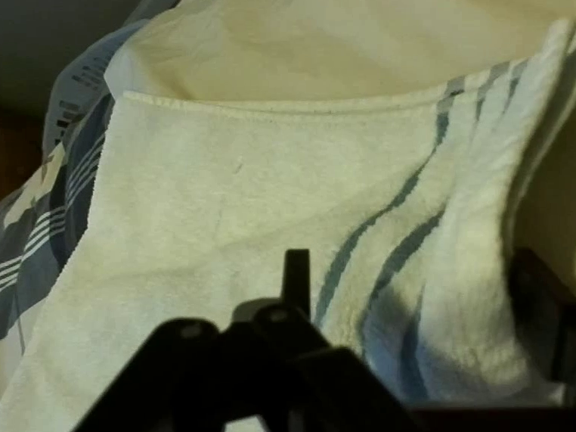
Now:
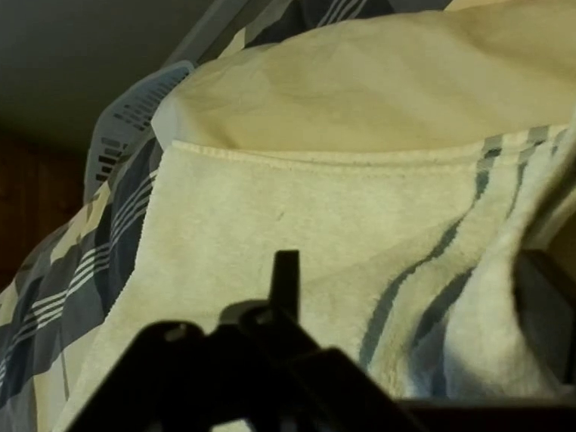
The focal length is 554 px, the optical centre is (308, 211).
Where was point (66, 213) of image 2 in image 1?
[22, 178]
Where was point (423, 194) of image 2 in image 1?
[386, 141]
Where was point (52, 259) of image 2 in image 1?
[6, 223]
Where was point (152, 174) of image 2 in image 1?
[106, 130]
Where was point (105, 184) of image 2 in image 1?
[60, 145]
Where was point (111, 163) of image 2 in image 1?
[68, 126]
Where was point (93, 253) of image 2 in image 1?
[48, 215]
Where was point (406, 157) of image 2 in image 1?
[368, 104]
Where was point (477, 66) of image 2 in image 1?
[442, 7]
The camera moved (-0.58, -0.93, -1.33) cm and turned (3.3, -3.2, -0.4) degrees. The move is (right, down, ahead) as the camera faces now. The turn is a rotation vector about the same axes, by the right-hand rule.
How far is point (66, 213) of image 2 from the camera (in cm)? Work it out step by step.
Same point in image 1: (22, 178)
Lens distortion: small
Corrected for the turn = (22, 178) rotated by (-3.3, 3.2, 0.4) degrees = (61, 209)
Parallax in x = 61 − 66 = -5 px, too small to triangulate
Estimated depth ≈ 187.2 cm
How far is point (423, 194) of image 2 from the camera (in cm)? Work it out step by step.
Same point in image 1: (386, 141)
Lens distortion: small
Corrected for the turn = (386, 141) rotated by (-3.3, 3.2, 0.4) degrees = (418, 173)
Parallax in y = 173 − 194 = -21 px
Pixels from centre = 173 − 211 = -38 px
Depth = (focal length × move down − pixels from centre × move ahead) / parallax = (554 × (-0.93) − (-38) × (-1.33)) / (-21) = (-515.22 − 50.54) / (-21) = -565.76 / (-21) = 26.9 cm
